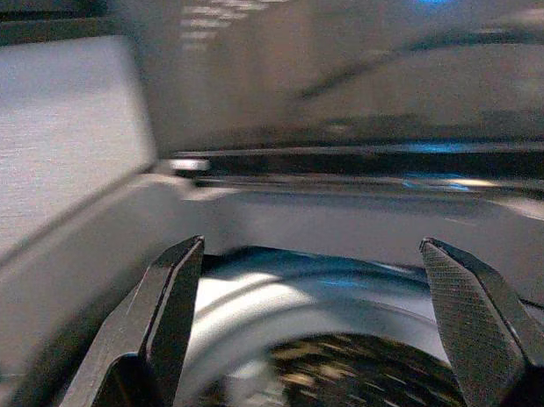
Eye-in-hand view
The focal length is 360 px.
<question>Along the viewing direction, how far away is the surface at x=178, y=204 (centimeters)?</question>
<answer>approximately 34.0 cm</answer>
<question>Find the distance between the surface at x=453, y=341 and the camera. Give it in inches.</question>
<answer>approximately 3.6 in</answer>
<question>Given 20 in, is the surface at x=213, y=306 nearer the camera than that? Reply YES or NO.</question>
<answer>YES</answer>
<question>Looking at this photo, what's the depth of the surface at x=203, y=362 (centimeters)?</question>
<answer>approximately 37.6 cm</answer>
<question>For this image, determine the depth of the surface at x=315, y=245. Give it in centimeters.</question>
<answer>approximately 31.7 cm</answer>
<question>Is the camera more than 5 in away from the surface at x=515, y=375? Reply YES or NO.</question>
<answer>NO</answer>
